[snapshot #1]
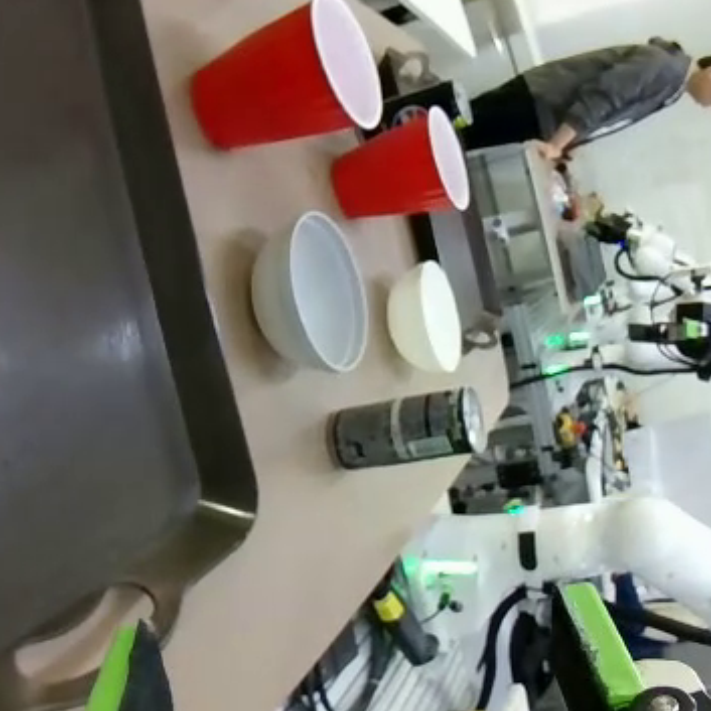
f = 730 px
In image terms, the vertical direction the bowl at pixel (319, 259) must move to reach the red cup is up.
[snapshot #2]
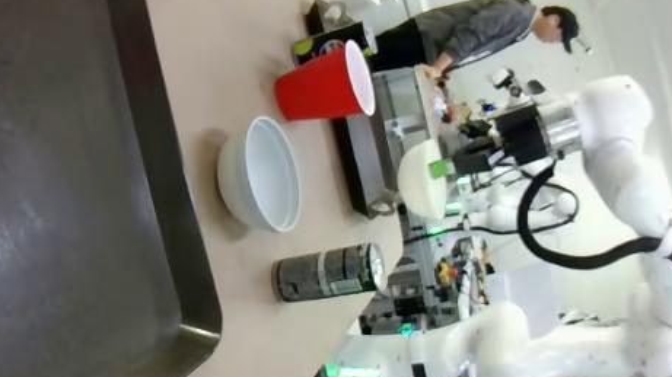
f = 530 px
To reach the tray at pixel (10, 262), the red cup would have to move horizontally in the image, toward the left.
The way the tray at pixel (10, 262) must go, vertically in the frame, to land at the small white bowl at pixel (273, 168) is up.
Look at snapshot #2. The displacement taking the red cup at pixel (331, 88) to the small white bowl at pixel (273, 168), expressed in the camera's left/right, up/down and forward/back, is 6.7cm left, 9.4cm down and 3.9cm back.
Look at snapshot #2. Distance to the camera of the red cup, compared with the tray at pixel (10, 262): farther.
